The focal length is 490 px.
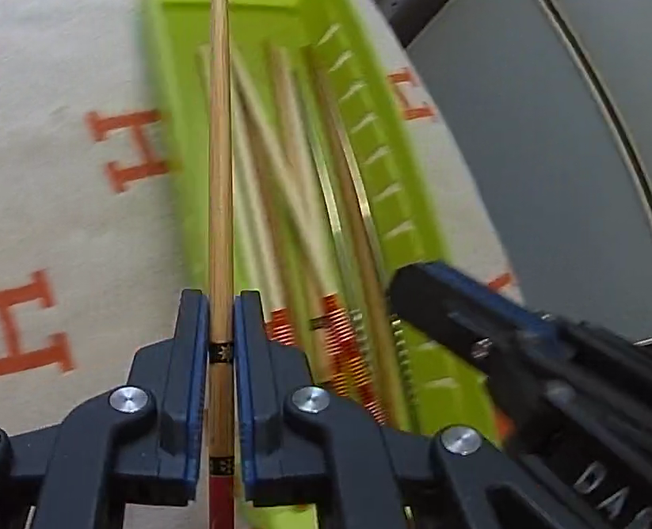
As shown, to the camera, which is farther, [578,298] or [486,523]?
[578,298]

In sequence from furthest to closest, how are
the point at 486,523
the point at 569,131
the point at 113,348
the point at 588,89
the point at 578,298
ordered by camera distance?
the point at 578,298
the point at 569,131
the point at 588,89
the point at 113,348
the point at 486,523

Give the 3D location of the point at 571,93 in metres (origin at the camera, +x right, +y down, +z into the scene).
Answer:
(0.322, -0.195, 0.536)

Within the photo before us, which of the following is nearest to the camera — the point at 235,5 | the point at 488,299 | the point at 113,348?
the point at 488,299

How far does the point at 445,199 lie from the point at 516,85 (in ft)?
1.32

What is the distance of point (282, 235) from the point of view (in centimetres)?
23.7

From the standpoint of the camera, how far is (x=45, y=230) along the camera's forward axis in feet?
0.61

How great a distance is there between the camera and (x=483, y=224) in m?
0.32

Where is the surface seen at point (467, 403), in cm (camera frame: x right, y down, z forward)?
(7.1, 7.0, 22.8)

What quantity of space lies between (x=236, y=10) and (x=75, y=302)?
0.20 meters

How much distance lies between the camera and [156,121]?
0.23m

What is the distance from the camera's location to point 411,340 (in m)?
0.25

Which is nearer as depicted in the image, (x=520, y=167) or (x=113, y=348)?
(x=113, y=348)

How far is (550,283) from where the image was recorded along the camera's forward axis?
644 millimetres

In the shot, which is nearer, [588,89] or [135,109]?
[135,109]

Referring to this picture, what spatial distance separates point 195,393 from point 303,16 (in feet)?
0.88

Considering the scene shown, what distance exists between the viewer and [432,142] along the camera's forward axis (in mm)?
312

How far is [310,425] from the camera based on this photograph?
0.08 metres

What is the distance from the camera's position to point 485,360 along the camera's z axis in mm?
127

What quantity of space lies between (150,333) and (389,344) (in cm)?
11.9

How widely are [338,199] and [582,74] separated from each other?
44.7 centimetres

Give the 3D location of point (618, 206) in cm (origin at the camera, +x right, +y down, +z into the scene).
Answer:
(37.0, -5.1, 52.9)

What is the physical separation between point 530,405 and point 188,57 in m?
0.23
